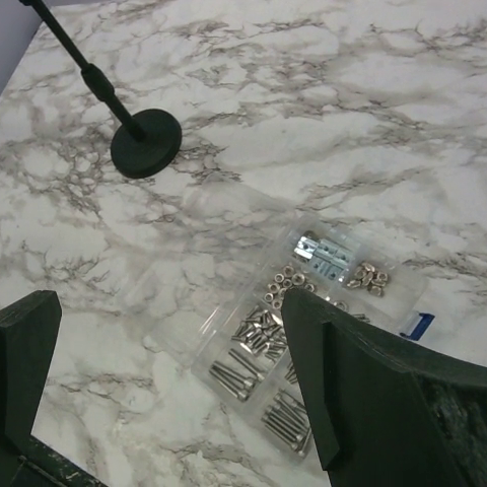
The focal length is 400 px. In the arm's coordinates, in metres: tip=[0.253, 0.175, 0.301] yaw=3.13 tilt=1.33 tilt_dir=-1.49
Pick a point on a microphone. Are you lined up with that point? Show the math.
Microphone: at (146, 142)
Going straight down, the gripper lands at: (291, 381)
Offset right in the image: about -0.155 m
Offset up in the image: about 0.323 m
Image right, in the arm's axes = (cos(yaw), sin(yaw)) = (cos(3.13), sin(3.13)) = (-1.000, 0.012)
Image up, in the arm's axes = (-sin(yaw), cos(yaw)) = (-0.012, -1.000)
Move = offset right * image right + offset up * image up = -0.155 * (-1.000, 0.012) + 0.323 * (-0.012, -1.000) = (0.151, -0.325) m
Target = tip + move = (0.253, 0.175) + (0.151, -0.325) = (0.404, -0.150) m
Length of the move = sqrt(0.151^2 + (-0.325)^2) = 0.358 m
Lined up (within 0.02 m)? 0.358 >= 0.02, so no
